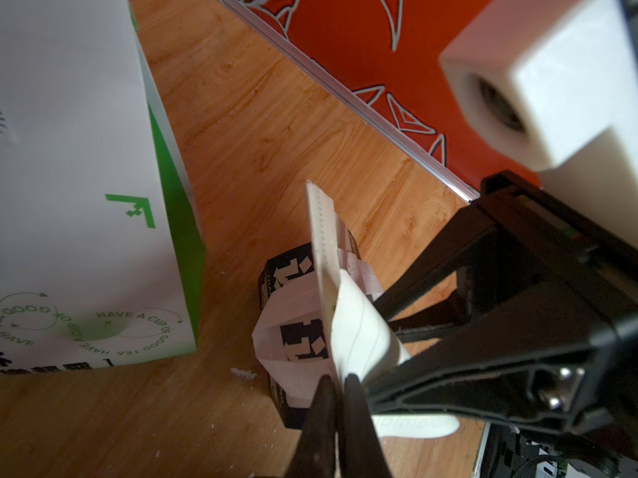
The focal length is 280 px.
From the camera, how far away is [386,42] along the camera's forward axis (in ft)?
1.393

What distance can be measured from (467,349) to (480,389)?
0.115 ft

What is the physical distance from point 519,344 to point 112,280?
0.673ft

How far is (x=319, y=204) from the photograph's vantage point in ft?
0.372

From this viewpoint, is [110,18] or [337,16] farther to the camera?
[337,16]

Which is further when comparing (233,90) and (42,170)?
(233,90)

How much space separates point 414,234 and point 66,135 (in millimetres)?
382

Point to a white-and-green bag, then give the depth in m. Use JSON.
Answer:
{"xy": [63, 205], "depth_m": 0.139}

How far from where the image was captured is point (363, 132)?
43.9 cm

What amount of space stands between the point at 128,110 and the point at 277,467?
316mm

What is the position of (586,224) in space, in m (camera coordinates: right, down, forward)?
(0.099, -0.005, 0.096)

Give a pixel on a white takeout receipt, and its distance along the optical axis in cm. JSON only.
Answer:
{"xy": [360, 330], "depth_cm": 10.1}

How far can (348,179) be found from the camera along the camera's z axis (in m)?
0.408

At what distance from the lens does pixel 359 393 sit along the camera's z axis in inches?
3.31

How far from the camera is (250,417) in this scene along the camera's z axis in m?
0.297

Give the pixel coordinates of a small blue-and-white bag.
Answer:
[303, 339]

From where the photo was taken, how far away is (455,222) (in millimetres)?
125

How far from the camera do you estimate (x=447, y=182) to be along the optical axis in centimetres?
47.5

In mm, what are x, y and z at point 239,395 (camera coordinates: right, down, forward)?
(-80, 150, 300)

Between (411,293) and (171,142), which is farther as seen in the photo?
(171,142)
